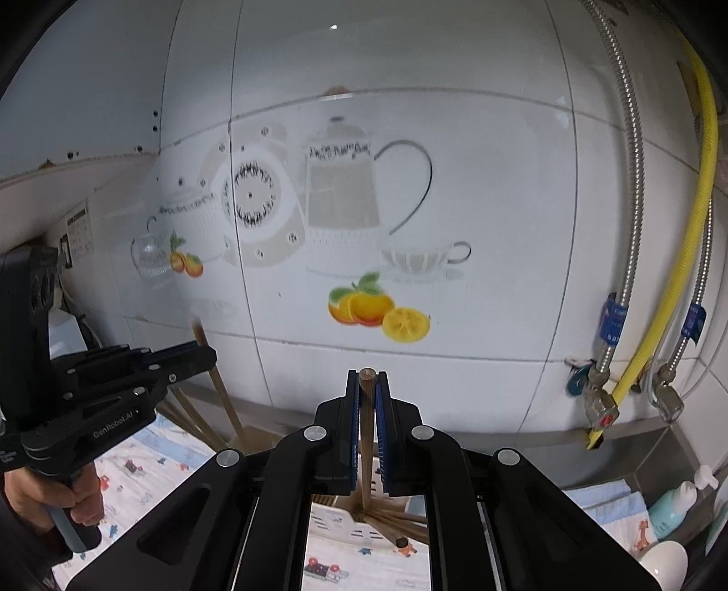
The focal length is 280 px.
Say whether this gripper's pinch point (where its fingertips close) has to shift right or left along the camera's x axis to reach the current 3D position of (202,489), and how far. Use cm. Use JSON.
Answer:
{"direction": "left", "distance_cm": 4.0}

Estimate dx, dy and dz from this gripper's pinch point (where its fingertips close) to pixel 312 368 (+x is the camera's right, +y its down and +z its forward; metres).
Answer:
(-0.059, 0.032, 0.186)

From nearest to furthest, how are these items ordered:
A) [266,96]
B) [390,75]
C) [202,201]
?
[390,75]
[266,96]
[202,201]

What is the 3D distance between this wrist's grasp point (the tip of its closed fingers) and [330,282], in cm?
15.4

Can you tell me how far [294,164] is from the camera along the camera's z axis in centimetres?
22.6

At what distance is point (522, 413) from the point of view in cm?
27.8

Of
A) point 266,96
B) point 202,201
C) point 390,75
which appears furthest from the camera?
point 202,201

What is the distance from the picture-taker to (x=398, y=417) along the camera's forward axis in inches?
3.46

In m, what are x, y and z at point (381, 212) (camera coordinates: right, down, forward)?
(0.015, -0.082, 0.229)

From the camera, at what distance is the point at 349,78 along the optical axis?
183 millimetres

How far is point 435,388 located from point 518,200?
0.21 meters

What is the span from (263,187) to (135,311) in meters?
0.35

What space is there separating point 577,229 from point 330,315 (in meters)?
0.26

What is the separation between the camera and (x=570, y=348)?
0.766 ft

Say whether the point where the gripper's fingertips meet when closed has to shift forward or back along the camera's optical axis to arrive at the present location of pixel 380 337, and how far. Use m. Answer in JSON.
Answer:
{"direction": "forward", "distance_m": 0.149}

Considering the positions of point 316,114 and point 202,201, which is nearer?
point 316,114

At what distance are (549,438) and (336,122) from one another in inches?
16.67

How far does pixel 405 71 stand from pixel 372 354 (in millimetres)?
276

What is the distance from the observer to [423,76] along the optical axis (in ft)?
0.56

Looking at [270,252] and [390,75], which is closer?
[390,75]

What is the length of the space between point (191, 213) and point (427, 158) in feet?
0.86

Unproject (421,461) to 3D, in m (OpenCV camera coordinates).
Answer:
(0.016, 0.042, 0.069)

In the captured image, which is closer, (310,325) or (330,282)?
(330,282)

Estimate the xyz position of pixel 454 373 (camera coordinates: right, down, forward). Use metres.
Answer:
(0.095, 0.066, 0.276)

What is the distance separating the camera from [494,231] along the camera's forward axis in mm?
213

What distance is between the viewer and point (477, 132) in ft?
0.60

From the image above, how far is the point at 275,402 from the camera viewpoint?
1.171 ft
